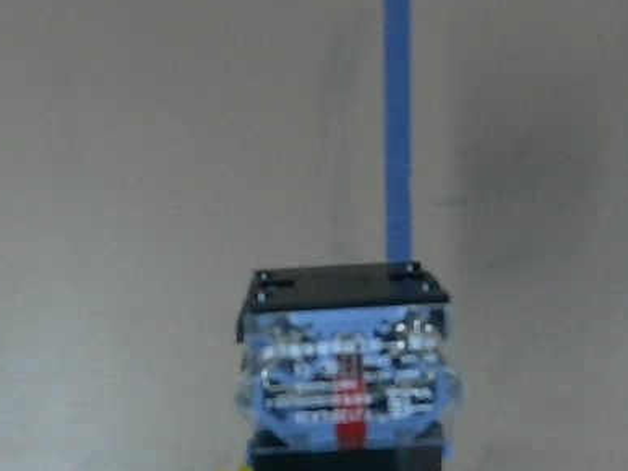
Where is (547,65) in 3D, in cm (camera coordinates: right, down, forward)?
(8.6, -6.2, 28.6)

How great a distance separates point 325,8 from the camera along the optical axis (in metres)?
0.280

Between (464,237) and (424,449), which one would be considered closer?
(424,449)

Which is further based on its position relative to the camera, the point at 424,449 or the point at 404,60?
the point at 404,60

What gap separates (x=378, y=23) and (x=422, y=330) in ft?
0.606

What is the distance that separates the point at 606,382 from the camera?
0.963 feet

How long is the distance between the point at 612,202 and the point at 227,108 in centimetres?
14.8

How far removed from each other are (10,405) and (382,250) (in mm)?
154

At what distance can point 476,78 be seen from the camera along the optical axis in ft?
0.933

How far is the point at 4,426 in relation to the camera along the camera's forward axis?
0.922ft

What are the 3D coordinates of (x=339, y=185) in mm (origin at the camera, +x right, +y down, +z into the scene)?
(10, -18, 283)

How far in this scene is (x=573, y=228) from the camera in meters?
0.289

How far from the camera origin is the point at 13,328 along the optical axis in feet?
0.916

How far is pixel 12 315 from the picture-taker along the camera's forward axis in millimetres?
279

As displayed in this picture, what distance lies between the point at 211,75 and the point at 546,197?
132 mm

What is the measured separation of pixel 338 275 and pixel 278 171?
0.485ft

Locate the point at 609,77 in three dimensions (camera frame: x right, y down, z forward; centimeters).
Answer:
(10.9, -5.8, 28.7)

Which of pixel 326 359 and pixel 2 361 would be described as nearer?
pixel 326 359

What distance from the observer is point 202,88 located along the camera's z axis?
0.279 meters

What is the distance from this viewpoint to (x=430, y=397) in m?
0.121

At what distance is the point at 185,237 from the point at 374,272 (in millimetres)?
153
